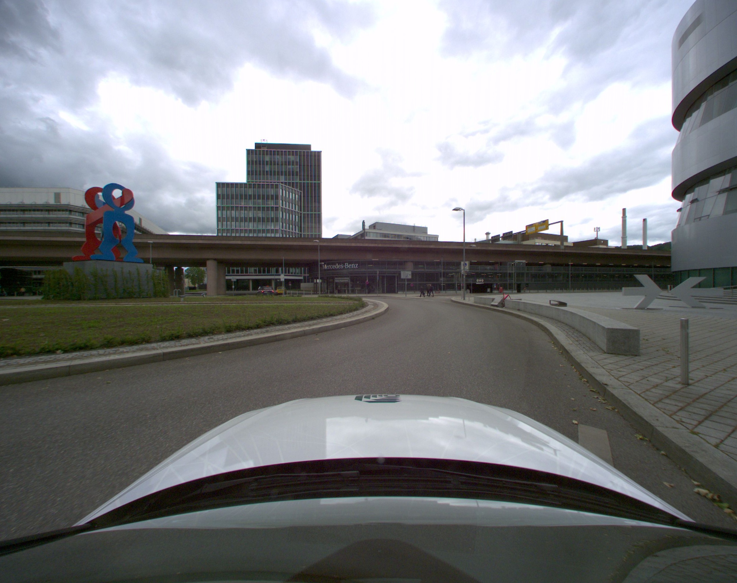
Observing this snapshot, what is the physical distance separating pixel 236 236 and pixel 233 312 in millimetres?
49778

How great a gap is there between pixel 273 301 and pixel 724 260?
208 ft

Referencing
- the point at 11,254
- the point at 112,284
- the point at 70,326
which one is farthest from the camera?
the point at 11,254

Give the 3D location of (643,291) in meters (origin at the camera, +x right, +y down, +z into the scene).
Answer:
(13.97, 0.10, 14.26)

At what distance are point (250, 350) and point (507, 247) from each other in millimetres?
71008

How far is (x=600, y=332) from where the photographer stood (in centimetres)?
593

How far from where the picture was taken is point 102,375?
4.69 metres

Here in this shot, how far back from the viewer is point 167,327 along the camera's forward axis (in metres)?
8.08

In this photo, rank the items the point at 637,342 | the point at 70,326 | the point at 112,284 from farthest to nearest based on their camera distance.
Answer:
the point at 112,284 → the point at 70,326 → the point at 637,342

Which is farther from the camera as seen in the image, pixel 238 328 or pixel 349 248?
pixel 349 248

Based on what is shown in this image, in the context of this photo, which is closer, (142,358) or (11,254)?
(142,358)

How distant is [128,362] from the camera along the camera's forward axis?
513 cm

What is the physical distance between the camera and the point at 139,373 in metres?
4.83

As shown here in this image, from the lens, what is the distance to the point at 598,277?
72.2 m

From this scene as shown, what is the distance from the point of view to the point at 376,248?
62344 millimetres

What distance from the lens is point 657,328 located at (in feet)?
27.3

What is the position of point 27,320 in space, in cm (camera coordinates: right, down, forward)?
(-999, 88, 796)

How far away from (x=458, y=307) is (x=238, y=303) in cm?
1438

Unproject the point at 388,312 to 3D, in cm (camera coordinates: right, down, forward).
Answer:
(79, 124, 1495)

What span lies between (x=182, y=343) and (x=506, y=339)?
8535 mm

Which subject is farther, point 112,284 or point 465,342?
point 112,284

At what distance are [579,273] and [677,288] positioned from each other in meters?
64.7

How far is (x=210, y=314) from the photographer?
10.4m
